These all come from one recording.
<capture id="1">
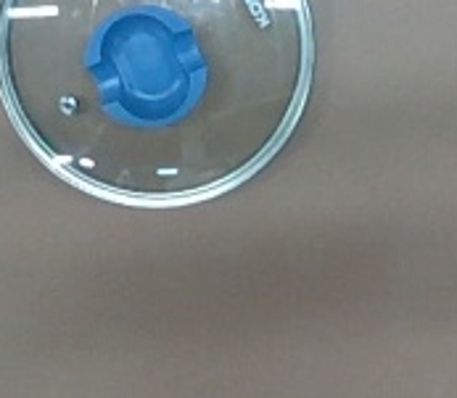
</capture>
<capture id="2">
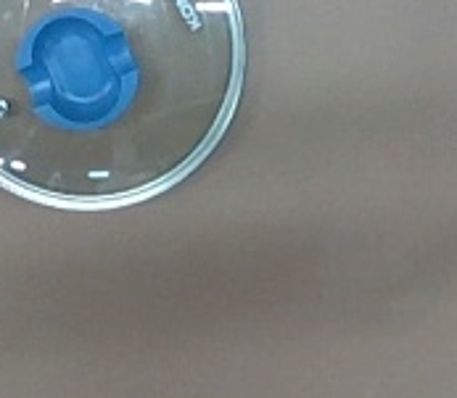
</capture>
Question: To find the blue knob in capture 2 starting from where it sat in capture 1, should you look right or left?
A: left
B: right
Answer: A

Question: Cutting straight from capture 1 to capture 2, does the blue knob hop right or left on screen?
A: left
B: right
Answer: A

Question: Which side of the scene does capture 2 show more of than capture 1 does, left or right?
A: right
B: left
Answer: A

